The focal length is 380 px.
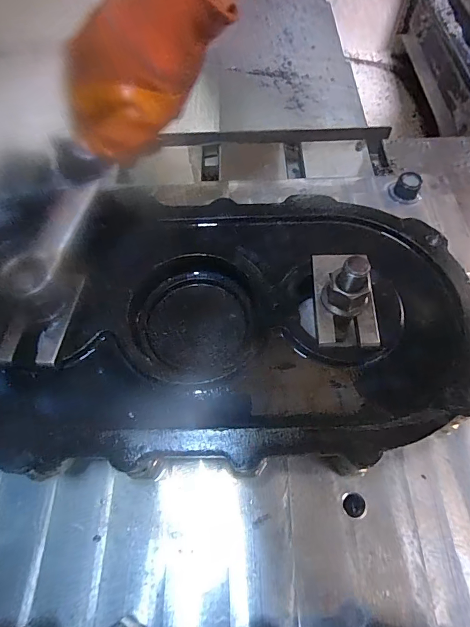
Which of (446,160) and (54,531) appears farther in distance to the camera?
(446,160)

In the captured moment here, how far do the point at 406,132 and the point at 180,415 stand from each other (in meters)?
1.219

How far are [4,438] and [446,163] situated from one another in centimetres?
50.7

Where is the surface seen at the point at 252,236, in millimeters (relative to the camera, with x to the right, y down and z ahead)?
(14, -63, 313)

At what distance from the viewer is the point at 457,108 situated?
802 millimetres

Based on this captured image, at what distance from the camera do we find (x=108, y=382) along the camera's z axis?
0.844ft

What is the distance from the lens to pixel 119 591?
231 millimetres

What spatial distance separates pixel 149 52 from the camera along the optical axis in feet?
0.755

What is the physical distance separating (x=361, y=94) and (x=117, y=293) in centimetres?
121.6

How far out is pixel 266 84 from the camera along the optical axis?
0.715m

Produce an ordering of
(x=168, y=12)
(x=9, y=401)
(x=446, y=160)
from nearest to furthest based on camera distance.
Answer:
(x=168, y=12) < (x=9, y=401) < (x=446, y=160)

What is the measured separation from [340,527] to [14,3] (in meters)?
1.678

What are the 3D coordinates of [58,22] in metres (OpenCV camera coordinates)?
(-0.561, -0.923, 1.211)

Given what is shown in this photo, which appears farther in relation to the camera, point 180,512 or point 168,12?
point 180,512

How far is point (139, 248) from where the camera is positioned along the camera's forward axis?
29.8cm

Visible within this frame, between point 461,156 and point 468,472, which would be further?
point 461,156

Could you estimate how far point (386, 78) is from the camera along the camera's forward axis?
1.191 meters

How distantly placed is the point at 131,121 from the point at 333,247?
0.174m

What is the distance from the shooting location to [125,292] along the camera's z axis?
0.285 m

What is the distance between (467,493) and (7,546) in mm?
298

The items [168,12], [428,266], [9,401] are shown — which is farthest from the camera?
[428,266]

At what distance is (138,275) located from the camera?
0.290 metres

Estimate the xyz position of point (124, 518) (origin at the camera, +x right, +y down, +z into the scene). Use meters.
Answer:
(-0.074, 0.137, 0.254)
